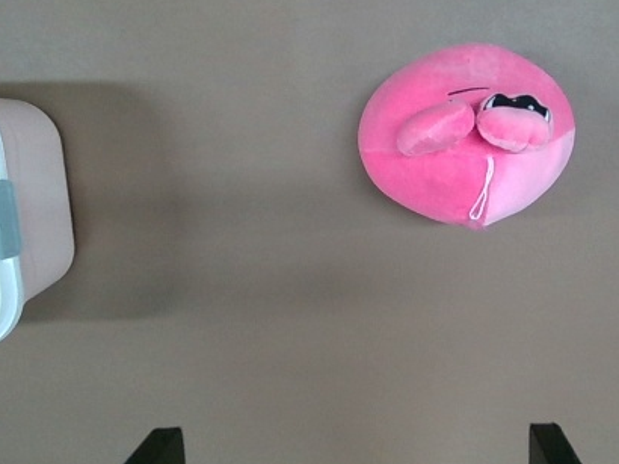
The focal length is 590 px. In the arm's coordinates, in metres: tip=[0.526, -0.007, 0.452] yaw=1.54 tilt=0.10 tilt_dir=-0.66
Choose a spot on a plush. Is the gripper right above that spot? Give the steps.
Plush: pixel (468, 130)
Spot straight below the gripper: (405, 195)
Offset right in the picture ≈ 0.053 m
Offset up in the picture ≈ 0.073 m
Picture right, in the arm's axes = (cos(yaw), sin(yaw)) = (cos(1.54), sin(1.54)) = (0.031, 1.000)
Picture up, in the arm's axes = (-sin(yaw), cos(yaw)) = (-1.000, 0.031)
Move = offset right × picture right + offset up × picture up = 0.053 × (0.031, 1.000) + 0.073 × (-1.000, 0.031) = (-0.071, 0.055) m
Goal = tip + move = (0.526, -0.007) + (-0.071, 0.055) = (0.455, 0.048) m
Length of the move = √((-0.071)² + 0.055²) = 0.090 m
Lined up (within 0.02 m)? 0.090 ≥ 0.02, so no
